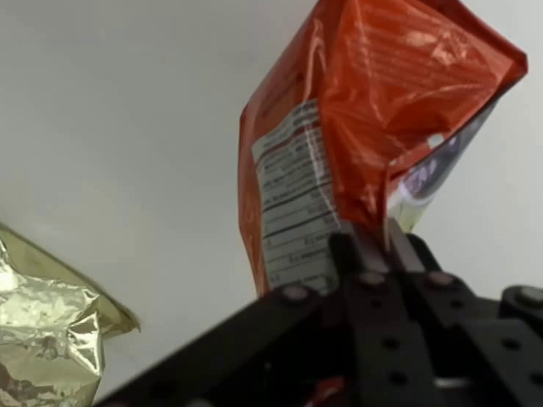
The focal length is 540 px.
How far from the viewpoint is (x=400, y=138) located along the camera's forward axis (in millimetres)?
161

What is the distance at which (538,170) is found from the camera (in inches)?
11.95

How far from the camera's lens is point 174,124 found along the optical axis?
1.034ft

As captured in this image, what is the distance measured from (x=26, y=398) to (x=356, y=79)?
33.6 cm

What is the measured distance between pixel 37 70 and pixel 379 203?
229mm

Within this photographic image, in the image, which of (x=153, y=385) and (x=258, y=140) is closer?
(x=153, y=385)

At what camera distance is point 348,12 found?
0.536ft

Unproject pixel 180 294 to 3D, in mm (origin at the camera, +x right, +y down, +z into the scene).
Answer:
(-72, 71, 425)

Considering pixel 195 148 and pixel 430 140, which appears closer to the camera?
pixel 430 140

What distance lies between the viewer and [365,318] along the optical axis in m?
0.109

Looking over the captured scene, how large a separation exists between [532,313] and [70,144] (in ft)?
0.954

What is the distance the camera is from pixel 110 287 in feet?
1.403

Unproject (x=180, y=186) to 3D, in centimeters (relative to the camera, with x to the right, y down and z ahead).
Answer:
(-5.9, -1.1, 34.7)

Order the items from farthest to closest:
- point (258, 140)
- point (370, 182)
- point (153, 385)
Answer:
point (258, 140) > point (370, 182) > point (153, 385)

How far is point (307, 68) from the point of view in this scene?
0.169 metres

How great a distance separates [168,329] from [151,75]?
243mm

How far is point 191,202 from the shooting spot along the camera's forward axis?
356 millimetres

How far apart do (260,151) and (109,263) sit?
0.850 ft

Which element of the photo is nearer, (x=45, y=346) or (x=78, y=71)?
(x=78, y=71)

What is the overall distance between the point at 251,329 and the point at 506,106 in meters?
0.225

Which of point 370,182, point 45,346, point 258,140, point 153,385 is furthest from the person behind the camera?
point 45,346

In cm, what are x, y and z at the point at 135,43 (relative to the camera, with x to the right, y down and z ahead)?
(-7.1, -8.4, 28.2)

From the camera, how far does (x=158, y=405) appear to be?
0.287ft
